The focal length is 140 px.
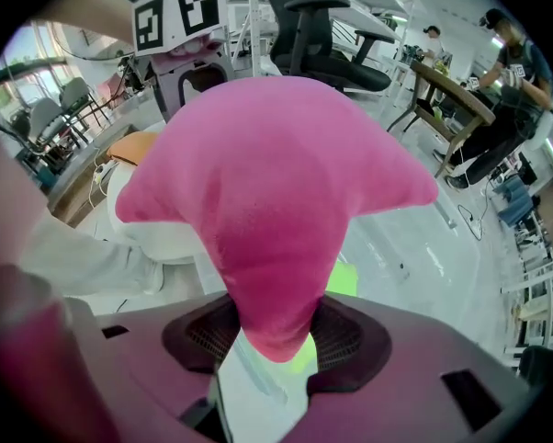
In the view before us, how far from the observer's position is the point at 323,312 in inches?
2.82

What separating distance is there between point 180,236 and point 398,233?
0.792 metres

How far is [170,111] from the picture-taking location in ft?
0.370

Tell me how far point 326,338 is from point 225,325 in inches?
2.50

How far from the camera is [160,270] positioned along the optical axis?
0.416 m

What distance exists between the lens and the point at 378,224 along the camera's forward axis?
1.698 feet

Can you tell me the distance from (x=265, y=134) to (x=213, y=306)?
93mm

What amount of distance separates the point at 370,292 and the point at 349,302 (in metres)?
0.489

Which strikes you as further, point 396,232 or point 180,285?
point 396,232

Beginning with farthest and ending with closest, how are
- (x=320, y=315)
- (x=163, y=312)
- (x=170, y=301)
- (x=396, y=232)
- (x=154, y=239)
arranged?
(x=396, y=232)
(x=170, y=301)
(x=154, y=239)
(x=320, y=315)
(x=163, y=312)

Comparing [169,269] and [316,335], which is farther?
[169,269]

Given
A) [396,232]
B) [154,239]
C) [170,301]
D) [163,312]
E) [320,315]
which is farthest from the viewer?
[396,232]

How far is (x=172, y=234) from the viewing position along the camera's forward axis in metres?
0.293

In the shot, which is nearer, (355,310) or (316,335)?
(355,310)

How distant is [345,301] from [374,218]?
610mm

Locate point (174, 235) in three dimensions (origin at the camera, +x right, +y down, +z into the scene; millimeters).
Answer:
(-244, 34, 292)

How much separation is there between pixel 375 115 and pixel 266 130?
6.591 ft

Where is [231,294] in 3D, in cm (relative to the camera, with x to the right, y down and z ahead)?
(-2.9, 4.6, 8.0)

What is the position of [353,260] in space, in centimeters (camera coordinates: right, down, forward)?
(27.5, 14.1, 45.3)

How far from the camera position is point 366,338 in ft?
0.123

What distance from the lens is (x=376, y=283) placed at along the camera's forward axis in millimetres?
413

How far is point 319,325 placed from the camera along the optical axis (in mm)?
76

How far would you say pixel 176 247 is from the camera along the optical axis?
286mm
